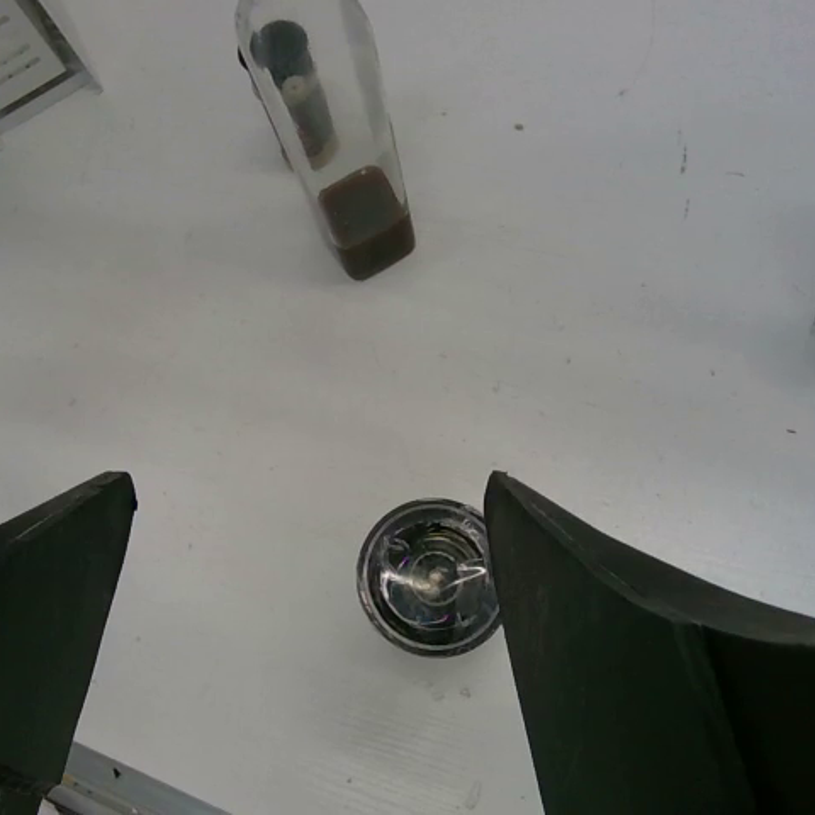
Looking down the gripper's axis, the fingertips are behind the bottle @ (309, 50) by 22.5 centimetres.
